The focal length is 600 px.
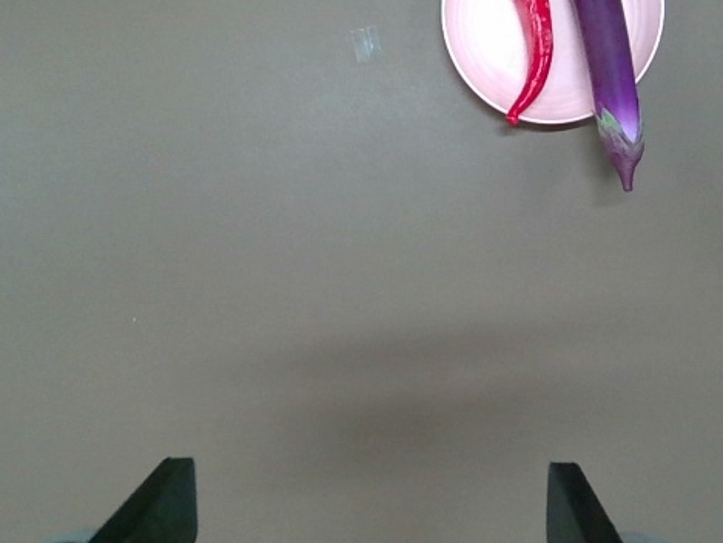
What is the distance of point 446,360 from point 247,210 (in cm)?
23.9

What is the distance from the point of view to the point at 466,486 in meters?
0.594

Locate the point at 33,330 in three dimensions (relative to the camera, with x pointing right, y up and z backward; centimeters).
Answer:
(-32.2, -5.8, -61.6)

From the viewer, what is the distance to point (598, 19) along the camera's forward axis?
0.483m

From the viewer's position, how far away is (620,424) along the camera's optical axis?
571 millimetres

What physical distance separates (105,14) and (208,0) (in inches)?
3.87

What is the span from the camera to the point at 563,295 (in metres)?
0.560

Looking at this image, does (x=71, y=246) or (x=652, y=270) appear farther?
(x=71, y=246)

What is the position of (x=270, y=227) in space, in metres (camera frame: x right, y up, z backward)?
(-0.086, 0.042, -0.578)

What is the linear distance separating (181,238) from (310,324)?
149mm

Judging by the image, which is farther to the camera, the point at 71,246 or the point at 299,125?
the point at 71,246

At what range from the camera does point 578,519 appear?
120mm

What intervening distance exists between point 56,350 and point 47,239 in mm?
110

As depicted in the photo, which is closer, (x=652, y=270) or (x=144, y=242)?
(x=652, y=270)

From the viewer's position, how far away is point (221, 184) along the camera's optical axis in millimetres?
577

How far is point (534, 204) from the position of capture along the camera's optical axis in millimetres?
552

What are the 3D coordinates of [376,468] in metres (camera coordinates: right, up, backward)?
(0.016, -0.195, -0.601)

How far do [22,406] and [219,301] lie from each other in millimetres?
230

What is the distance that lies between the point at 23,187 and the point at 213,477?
33.8 cm

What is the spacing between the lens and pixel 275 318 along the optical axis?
59.0 centimetres

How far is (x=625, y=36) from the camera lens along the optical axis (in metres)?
0.482
